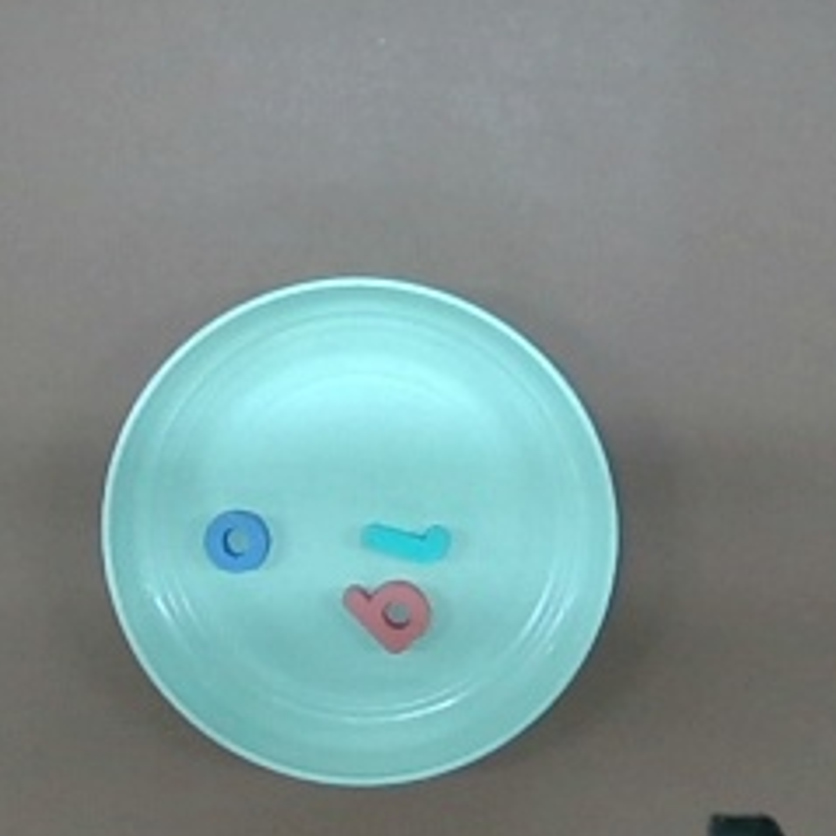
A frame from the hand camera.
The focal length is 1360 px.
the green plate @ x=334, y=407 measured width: 19.8 cm
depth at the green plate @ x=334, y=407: 53.8 cm
